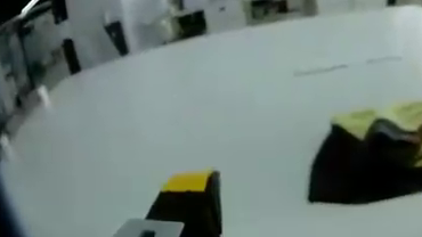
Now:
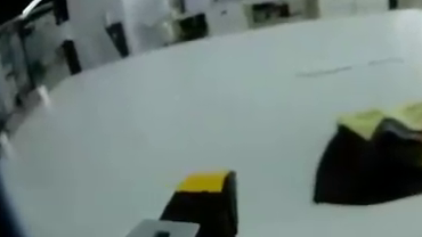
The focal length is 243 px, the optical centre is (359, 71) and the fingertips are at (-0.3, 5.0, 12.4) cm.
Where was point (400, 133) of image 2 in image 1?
[392, 134]
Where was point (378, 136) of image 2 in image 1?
[370, 136]
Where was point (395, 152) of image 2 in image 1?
[387, 152]
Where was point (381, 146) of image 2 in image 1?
[373, 146]
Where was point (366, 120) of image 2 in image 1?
[360, 120]
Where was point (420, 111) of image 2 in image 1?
[414, 111]
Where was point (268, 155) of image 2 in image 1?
[263, 154]
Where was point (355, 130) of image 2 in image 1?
[348, 130]
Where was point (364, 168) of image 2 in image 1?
[357, 168]
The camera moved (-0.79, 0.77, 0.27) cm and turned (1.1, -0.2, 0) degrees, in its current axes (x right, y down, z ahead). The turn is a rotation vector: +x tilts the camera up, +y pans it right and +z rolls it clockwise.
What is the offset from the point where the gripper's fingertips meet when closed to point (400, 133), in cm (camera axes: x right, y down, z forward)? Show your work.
In image 1: (392, 134)
Lens distortion: small
With the camera's turn undone = (392, 134) rotated by (-1.1, 0.2, 0) degrees = (393, 139)
Parallax in x = 393 − 400 = -7 px, too small to triangulate
Depth ≈ 28.7 cm
Right of the camera ≈ 5.1 cm
Down from the camera ≈ 7.6 cm
Offset = (right, down, depth) − fingertips = (5.1, 7.6, 28.7) − (-0.3, 5.0, 12.4) = (5.4, 2.6, 16.3) cm
Between the fingers? no
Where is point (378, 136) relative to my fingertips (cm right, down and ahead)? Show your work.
In image 1: (370, 136)
Lens distortion: small
With the camera's turn undone = (370, 136) rotated by (-1.1, 0.2, 0) degrees = (371, 141)
Parallax in x = 371 − 378 = -7 px, too small to triangulate
Depth ≈ 29.2 cm
Right of the camera = (x − centre x) × depth / focal length = (378 − 359) × 29.2 / 243 = 2.3 cm
Down from the camera = (y − centre y) × depth / focal length = (136 − 71) × 29.2 / 243 = 7.8 cm
Offset = (right, down, depth) − fingertips = (2.3, 7.8, 29.2) − (-0.3, 5.0, 12.4) = (2.6, 2.8, 16.8) cm
Between the fingers? no
